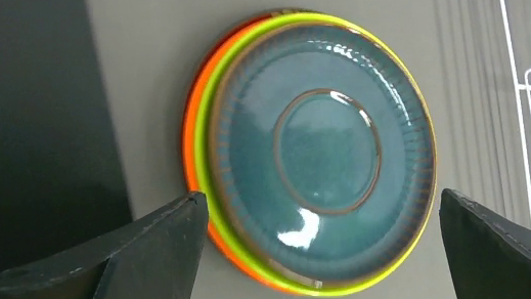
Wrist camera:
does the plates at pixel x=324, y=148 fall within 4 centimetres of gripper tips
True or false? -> False
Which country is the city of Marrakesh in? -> Marrakesh is in Morocco.
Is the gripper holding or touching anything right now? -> Nothing, it looks empty.
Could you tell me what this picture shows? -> A stack of round, colourful plates with a grey-green one on top sits on a grey surface, with dark gripper fingers at the bottom corners and a white wire rack at the upper right.
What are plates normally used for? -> They are normally used for serving and eating food.
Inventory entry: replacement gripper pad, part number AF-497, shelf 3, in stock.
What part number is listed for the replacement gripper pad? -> The part number is AF-497.
